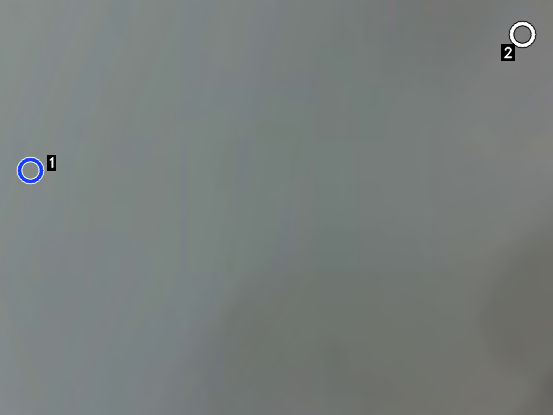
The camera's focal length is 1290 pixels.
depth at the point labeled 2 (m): 0.175
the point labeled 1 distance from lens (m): 0.233
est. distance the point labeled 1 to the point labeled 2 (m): 0.098
